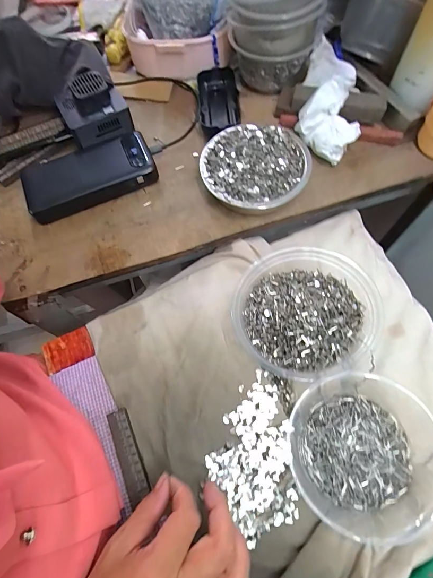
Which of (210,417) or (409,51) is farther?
(409,51)

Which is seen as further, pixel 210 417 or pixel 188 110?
pixel 188 110

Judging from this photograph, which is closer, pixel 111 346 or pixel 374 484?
pixel 374 484

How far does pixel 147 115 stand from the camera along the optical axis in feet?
1.452

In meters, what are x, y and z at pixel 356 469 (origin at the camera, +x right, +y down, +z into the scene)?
(0.119, 0.154, 0.265)

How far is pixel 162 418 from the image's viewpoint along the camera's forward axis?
0.994 feet

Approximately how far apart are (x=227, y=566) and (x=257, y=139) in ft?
1.300

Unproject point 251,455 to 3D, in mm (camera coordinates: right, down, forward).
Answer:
(33, 155, 287)

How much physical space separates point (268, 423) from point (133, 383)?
0.140 m

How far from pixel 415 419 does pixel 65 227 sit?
43.0 cm

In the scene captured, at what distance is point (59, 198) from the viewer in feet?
1.183

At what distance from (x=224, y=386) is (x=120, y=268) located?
171mm

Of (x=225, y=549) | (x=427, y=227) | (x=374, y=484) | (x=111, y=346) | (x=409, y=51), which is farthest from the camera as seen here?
(x=427, y=227)

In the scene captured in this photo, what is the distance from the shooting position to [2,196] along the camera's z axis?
401 millimetres

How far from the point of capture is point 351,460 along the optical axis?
268mm

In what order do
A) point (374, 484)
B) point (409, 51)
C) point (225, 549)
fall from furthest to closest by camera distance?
1. point (409, 51)
2. point (374, 484)
3. point (225, 549)

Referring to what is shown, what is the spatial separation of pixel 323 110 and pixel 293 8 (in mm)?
103

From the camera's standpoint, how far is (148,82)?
0.428 m

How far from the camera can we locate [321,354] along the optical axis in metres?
0.300

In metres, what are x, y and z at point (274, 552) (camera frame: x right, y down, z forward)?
(0.048, 0.219, 0.254)

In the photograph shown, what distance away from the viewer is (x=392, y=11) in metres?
0.386

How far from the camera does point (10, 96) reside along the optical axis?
42.0 centimetres

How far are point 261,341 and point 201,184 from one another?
0.670ft
